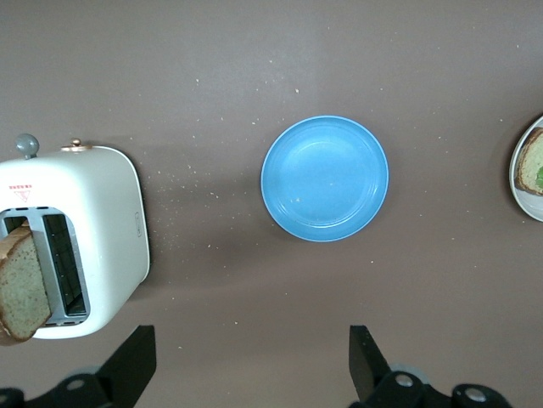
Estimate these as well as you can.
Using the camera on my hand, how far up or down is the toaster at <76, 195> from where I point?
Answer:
Up 5.9 centimeters
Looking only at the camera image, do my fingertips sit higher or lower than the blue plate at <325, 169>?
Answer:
Lower
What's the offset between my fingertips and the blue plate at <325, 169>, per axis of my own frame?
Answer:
Right 9.0 centimeters, up 9.1 centimeters, forward 36.7 centimeters
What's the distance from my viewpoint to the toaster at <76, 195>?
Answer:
36.0 centimeters
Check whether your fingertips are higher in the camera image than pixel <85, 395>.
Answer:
Yes
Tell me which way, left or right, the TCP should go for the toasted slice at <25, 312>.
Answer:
Left
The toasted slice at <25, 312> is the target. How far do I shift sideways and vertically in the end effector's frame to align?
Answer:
Left 25.7 centimeters, down 6.6 centimeters
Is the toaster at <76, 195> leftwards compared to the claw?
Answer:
Yes
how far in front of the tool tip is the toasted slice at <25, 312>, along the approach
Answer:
18.0 centimeters
